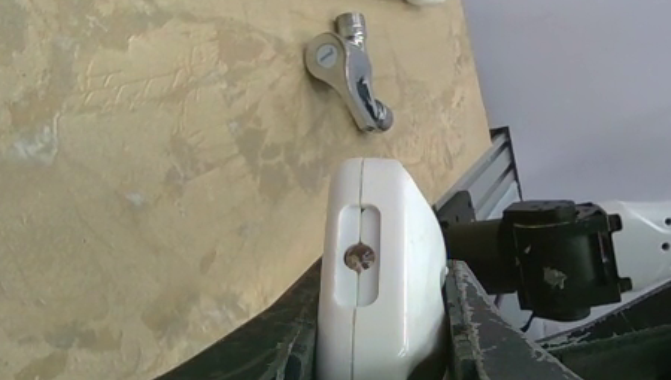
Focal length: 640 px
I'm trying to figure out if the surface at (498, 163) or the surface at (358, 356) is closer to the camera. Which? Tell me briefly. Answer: The surface at (358, 356), it seems.
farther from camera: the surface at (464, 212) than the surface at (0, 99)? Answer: Yes.
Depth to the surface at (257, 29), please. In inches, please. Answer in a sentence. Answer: That's 14.4 inches.
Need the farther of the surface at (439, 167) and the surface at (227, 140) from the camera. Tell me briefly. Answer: The surface at (439, 167).
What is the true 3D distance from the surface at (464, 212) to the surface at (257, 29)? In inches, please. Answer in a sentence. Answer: The distance is about 12.4 inches.
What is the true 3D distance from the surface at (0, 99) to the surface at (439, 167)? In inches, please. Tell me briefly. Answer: roughly 15.8 inches
